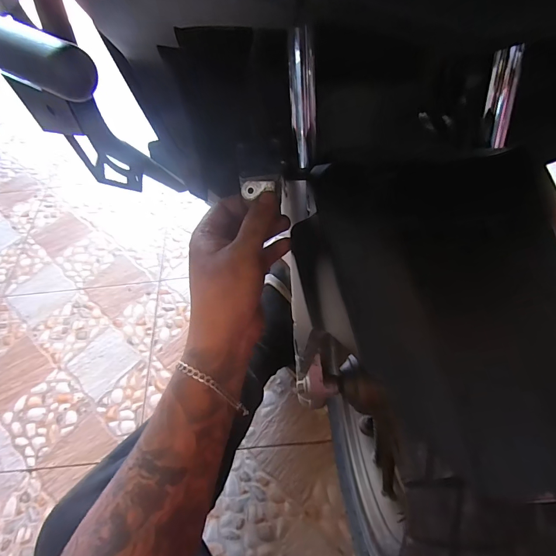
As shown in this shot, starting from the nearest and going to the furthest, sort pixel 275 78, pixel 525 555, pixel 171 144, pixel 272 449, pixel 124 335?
pixel 525 555 → pixel 275 78 → pixel 171 144 → pixel 272 449 → pixel 124 335

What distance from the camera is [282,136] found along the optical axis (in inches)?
12.34

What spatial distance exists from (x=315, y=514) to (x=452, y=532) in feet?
1.59

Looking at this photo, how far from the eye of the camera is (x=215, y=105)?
287mm

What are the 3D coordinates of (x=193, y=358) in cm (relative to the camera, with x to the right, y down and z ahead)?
(-6.1, 5.8, 25.6)

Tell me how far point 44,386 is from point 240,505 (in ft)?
1.60

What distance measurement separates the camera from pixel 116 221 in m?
1.00

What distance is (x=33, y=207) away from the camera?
1064 mm

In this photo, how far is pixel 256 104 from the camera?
28.8 centimetres

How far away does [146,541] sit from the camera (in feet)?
0.76

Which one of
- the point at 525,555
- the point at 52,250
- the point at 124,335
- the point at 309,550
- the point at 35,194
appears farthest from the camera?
the point at 35,194

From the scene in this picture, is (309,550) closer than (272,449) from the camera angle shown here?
Yes

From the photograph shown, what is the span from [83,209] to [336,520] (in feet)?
3.32

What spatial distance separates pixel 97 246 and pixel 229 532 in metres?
0.75

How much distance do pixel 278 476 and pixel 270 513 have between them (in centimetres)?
5.8

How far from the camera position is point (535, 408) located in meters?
0.20

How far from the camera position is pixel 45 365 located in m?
0.79

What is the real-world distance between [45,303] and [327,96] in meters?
0.83

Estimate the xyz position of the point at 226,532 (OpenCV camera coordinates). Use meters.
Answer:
(-0.088, 0.433, 0.602)

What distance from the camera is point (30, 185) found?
1112 mm

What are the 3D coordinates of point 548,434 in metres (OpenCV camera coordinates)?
(0.147, 0.085, 0.193)

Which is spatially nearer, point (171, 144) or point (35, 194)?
point (171, 144)

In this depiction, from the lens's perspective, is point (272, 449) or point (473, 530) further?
point (272, 449)
